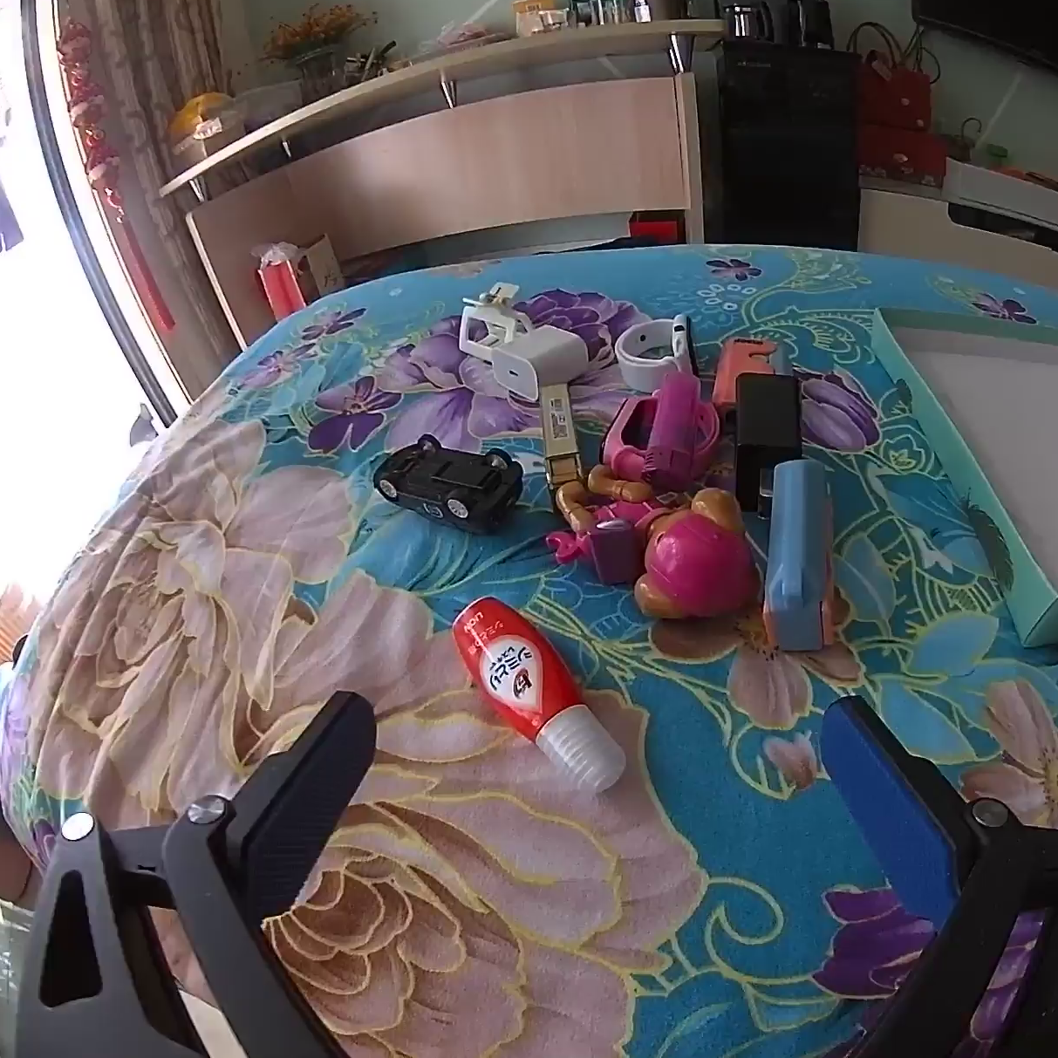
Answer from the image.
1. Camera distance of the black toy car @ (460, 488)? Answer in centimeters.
Roughly 21.7 cm.
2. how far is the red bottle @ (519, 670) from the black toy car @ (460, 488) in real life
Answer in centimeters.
Approximately 8.9 cm.
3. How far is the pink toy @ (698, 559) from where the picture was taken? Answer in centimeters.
That's 16.7 cm.
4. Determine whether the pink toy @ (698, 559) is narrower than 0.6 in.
nope
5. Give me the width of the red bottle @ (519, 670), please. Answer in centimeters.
2.5 cm
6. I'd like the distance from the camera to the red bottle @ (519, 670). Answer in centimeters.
Depth: 16.1 cm.
